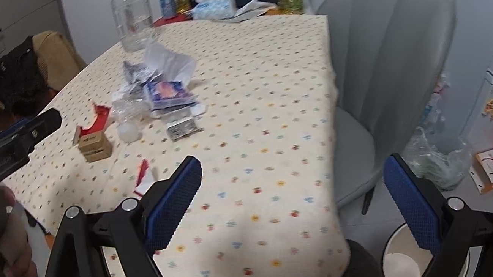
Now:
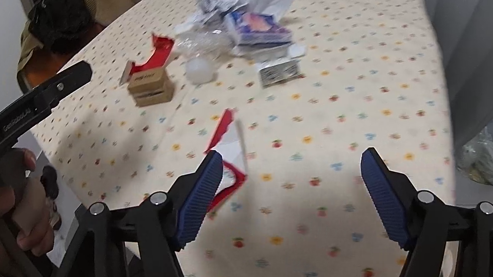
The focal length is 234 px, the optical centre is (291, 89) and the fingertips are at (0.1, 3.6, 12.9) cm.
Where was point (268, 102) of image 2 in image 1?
[175, 152]
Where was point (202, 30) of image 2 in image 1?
[129, 99]
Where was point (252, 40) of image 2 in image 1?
[163, 105]
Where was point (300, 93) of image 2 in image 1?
[198, 143]
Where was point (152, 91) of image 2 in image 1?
[96, 149]
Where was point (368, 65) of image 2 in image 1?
[255, 113]
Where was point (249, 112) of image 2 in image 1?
[162, 161]
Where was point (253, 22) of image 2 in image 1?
[163, 90]
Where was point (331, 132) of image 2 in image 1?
[218, 170]
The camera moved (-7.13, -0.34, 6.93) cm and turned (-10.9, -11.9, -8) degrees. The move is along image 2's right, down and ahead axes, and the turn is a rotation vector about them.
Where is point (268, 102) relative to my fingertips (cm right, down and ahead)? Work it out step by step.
Match in image 1: (175, 152)
Lens distortion: too large to triangulate
Depth ≈ 22.7 cm
Right of the camera = (x - centre x) * depth / focal length = (268 - 291) * 22.7 / 234 = -2.2 cm
Down from the camera = (y - centre y) * depth / focal length = (102 - 89) * 22.7 / 234 = 1.3 cm
Offset = (right, down, depth) - fingertips = (-2.2, 1.3, 22.7) - (0.1, 3.6, 12.9) = (-2.3, -2.3, 9.8) cm
Is that point where the fingertips would close? no
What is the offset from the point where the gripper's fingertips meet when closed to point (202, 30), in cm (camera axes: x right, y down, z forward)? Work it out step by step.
Match in image 1: (129, 99)
Lens distortion: too large to triangulate
Depth ≈ 27.6 cm
Right of the camera ≈ -11.3 cm
Down from the camera ≈ -7.5 cm
Offset = (right, down, depth) - fingertips = (-11.3, -7.5, 27.6) - (0.1, 3.6, 12.9) = (-11.4, -11.1, 14.7) cm
Is that point where the fingertips would close? no
